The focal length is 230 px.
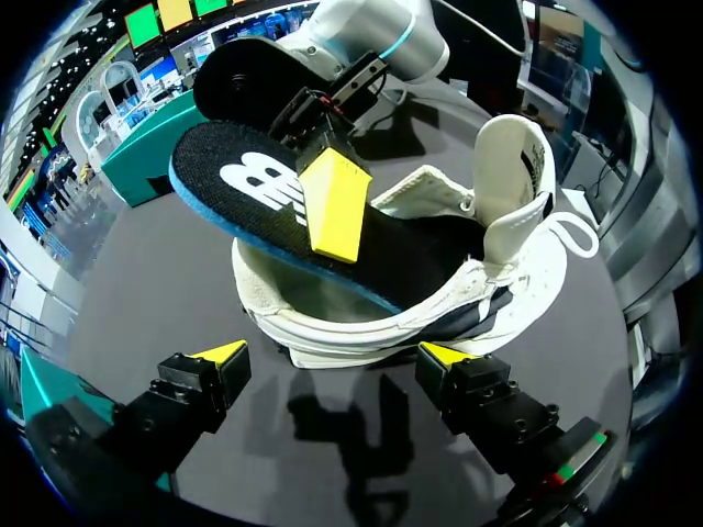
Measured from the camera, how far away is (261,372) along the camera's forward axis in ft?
0.592

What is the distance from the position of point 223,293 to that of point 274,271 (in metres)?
0.156

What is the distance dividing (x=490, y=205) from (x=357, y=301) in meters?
0.096

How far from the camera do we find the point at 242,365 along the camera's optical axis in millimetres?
98

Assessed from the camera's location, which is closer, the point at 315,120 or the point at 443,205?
the point at 315,120

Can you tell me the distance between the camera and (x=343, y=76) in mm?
104

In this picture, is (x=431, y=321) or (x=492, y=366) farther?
(x=431, y=321)

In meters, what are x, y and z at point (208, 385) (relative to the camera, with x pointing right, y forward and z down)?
(-0.048, 0.064, 0.045)

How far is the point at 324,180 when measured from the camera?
0.269ft

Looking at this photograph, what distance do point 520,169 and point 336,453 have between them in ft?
0.734

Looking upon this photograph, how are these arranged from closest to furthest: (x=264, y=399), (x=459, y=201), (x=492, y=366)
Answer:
(x=492, y=366) → (x=459, y=201) → (x=264, y=399)

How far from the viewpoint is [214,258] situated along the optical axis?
0.836 feet

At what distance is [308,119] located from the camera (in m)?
0.113

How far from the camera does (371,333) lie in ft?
0.364

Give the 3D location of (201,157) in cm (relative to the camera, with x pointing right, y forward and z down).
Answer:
(-4.7, 6.2, -3.5)

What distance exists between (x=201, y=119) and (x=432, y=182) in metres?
0.344

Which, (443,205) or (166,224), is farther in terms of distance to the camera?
(166,224)

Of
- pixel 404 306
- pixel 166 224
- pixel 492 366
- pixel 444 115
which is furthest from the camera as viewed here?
pixel 444 115

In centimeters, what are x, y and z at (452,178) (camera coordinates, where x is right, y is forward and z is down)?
(15.7, 29.0, -11.8)

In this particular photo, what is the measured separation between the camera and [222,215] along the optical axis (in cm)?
6.0

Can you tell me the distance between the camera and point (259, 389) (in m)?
0.172

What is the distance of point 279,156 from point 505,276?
13.1 centimetres

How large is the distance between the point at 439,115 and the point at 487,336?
1.579ft
